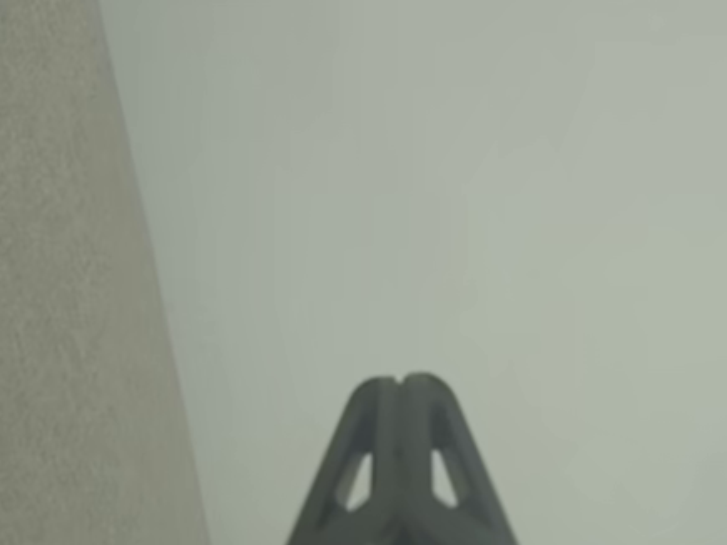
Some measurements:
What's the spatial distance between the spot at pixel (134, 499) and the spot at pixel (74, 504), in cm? Approximately 5.8cm
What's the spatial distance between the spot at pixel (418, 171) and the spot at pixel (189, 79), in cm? Approximately 17.1cm
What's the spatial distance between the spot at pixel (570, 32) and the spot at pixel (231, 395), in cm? Approximately 40.7cm
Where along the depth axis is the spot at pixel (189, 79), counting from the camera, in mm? Approximately 587mm
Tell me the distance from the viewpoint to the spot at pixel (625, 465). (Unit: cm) Approximately 72.7cm
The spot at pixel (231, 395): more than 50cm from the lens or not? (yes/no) Yes
